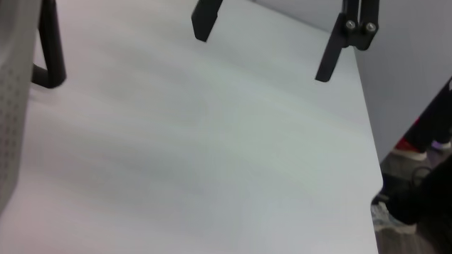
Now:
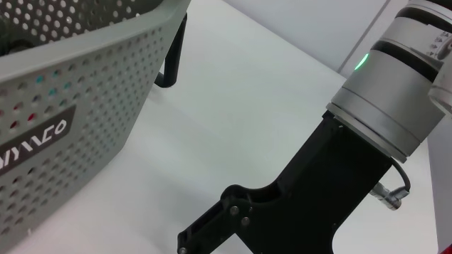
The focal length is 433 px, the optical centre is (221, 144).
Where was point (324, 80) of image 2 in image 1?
[240, 15]
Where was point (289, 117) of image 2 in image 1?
[209, 75]
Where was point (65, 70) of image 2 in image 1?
out of view
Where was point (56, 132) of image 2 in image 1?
out of view
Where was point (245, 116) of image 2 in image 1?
[160, 89]
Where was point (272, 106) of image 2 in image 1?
[188, 66]
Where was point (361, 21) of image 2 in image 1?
out of view
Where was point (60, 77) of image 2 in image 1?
out of view
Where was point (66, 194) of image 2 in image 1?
out of view
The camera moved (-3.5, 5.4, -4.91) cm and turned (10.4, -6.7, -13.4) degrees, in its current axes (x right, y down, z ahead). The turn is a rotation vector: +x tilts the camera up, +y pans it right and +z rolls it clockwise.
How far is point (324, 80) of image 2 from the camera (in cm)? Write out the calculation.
Match in image 1: (240, 15)
Lens distortion: small
Without the rotation = (240, 15) rotated by (-10.4, 6.7, 13.4) degrees = (309, 109)
Parallax in y = 109 − 80 = 29 px
Pixels from centre = 109 − 144 = -35 px
Depth = (focal length × move down − pixels from centre × move ahead) ÷ parallax = (433 × 5.4 − (-35) × (-4.91)) ÷ 29 = (2338.2 − 171.85) ÷ 29 = 2166.35 ÷ 29 = 74.7 cm
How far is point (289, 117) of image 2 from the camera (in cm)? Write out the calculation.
Match in image 1: (209, 75)
Lens distortion: small
Without the rotation = (209, 75) rotated by (-10.4, 6.7, 13.4) degrees = (266, 158)
Parallax in y = 158 − 117 = 41 px
Pixels from centre = 158 − 144 = 14 px
Depth = (focal length × move down − pixels from centre × move ahead) ÷ parallax = (433 × 5.4 − 14 × (-4.91)) ÷ 41 = (2338.2 − (-68.74)) ÷ 41 = 2406.94 ÷ 41 = 58.7 cm
